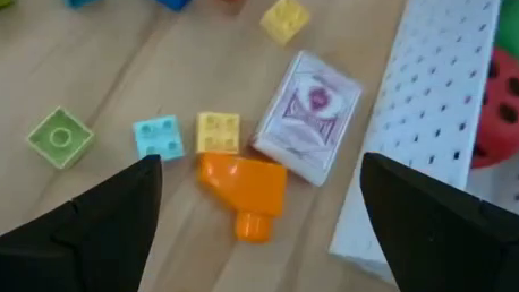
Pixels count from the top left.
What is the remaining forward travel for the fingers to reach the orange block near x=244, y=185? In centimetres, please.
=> 13.2 cm or so.
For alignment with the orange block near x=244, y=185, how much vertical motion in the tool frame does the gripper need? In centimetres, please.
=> Should be 8.9 cm down.
